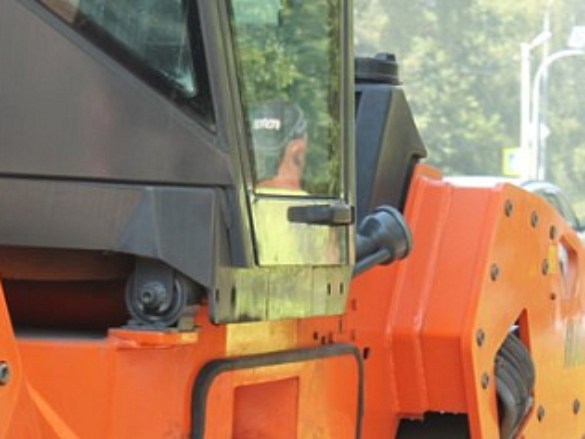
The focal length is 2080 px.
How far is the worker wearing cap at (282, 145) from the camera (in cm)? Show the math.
Endpoints: (277, 99), (282, 191)
Actual size: about 15.6 cm
Size in pixels = sqrt((282 - 277)^2 + (191 - 99)^2) = 92 px
Distance from the camera = focal length * actual size / size in pixels = 2080 * 15.6 / 92 = 352.7 cm
